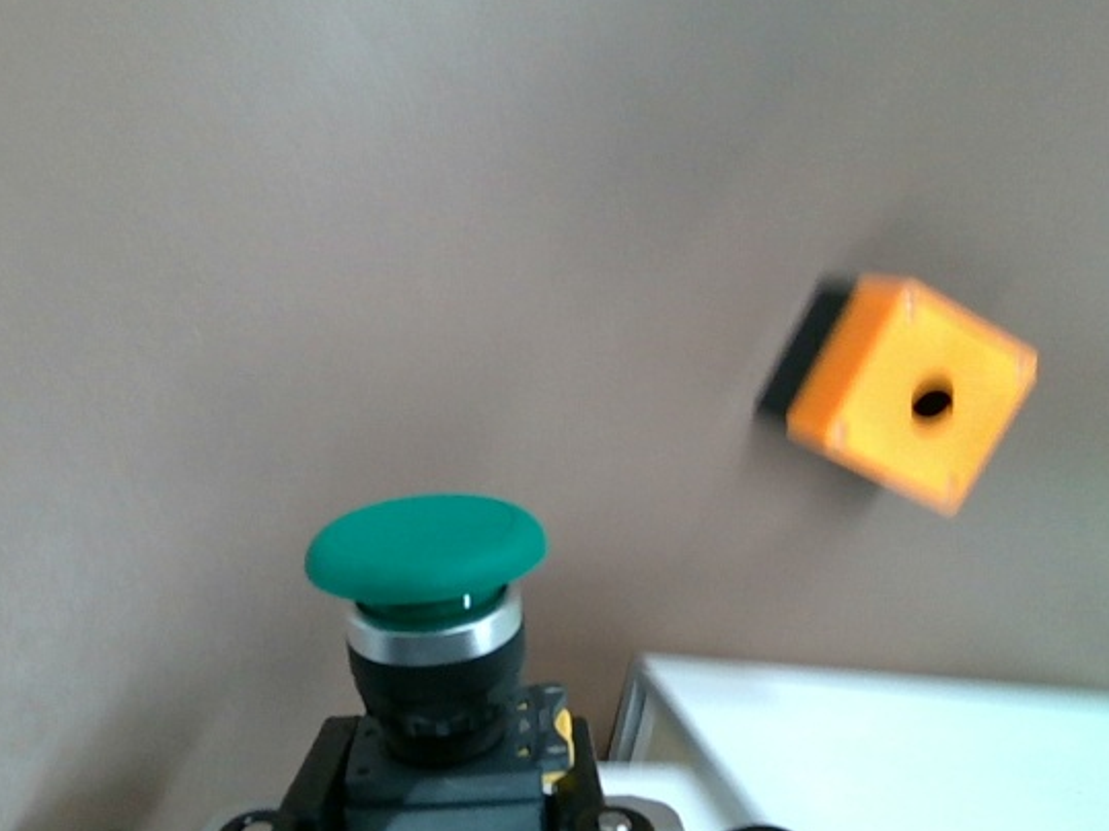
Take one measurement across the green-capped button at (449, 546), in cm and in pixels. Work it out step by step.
Physical size ≈ 4.0 cm
Edge pixels: (305, 562), (544, 536)
Apparent size = √((544 − 305)² + (562 − 536)²) = 240 px
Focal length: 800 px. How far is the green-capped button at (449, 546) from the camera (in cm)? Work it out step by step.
Distance from the camera = focal length × physical size ÷ apparent size = 800 × 4.0 ÷ 240 = 13.3 cm
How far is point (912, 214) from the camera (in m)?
0.38
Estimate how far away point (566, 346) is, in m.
0.36
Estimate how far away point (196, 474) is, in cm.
34.9
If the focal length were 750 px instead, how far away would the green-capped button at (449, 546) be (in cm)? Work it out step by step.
Distance from the camera = focal length × physical size ÷ apparent size = 750 × 4.0 ÷ 240 = 12.5 cm
